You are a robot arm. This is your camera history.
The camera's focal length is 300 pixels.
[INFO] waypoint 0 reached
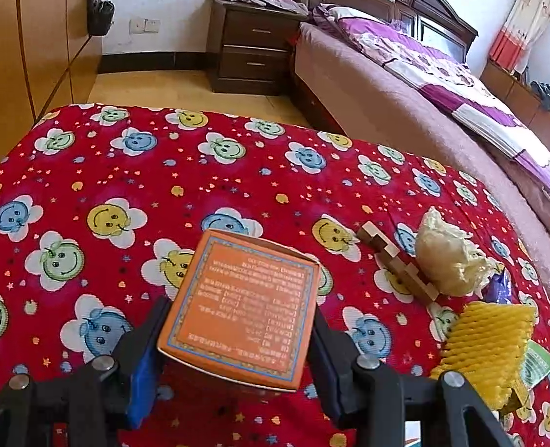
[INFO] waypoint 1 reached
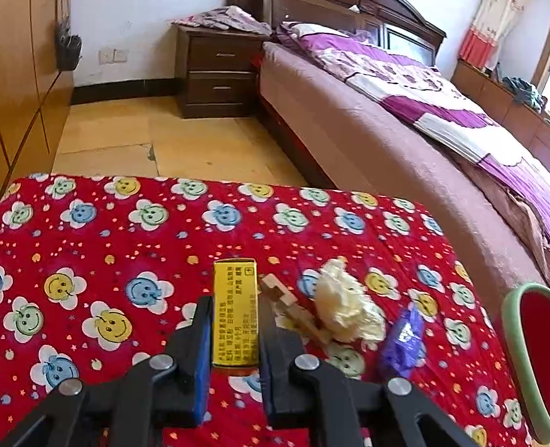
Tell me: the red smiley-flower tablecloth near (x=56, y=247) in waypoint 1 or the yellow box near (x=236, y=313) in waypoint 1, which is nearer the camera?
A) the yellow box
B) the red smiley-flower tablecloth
A)

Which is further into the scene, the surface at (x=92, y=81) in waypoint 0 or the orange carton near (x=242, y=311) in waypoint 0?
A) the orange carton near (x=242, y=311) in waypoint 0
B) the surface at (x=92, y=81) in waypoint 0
B)

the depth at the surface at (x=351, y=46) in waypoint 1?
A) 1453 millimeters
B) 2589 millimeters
A)

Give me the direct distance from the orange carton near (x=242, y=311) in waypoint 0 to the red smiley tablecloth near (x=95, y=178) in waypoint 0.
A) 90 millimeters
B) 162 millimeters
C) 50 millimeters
B)

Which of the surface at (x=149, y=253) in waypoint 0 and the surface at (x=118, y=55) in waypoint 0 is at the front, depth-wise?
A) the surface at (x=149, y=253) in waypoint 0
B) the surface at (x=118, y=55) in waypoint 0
A)

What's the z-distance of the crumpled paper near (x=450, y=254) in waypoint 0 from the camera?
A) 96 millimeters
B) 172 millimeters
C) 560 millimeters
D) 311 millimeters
B)

